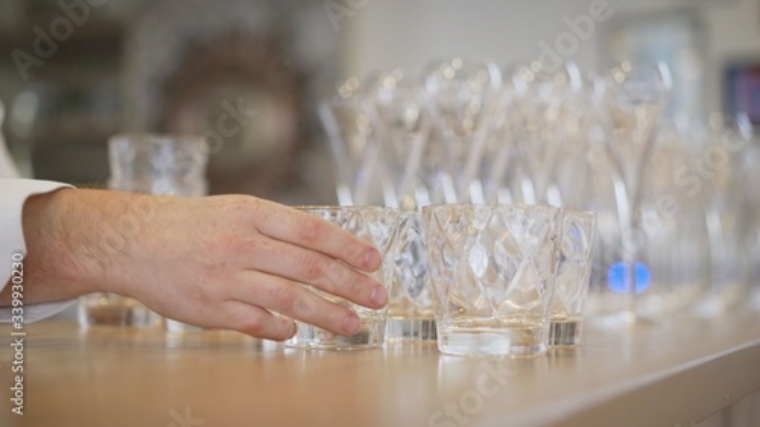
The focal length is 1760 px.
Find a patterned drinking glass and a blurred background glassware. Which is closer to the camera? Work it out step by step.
Patterned drinking glass: pixel (493, 277), depth: about 104.2 cm
Blurred background glassware: pixel (631, 157), depth: about 155.1 cm
Compare the depths: 104.2 < 155.1
Answer: patterned drinking glass
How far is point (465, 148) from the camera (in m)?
1.55
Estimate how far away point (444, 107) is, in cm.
157.0
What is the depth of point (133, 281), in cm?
109.1
